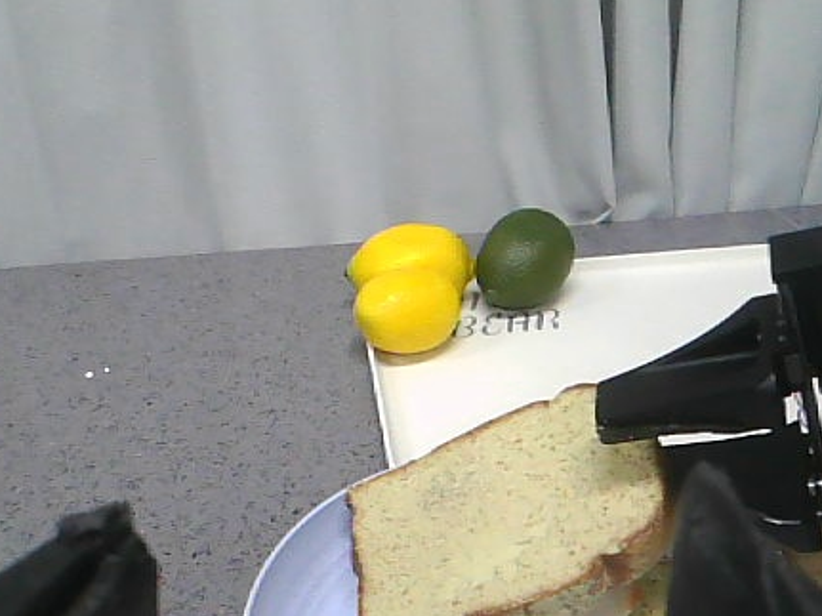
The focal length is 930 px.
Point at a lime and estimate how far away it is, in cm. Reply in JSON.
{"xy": [527, 258], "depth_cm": 64.8}
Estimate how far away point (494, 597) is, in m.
0.360
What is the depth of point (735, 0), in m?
0.746
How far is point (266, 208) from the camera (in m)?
0.773
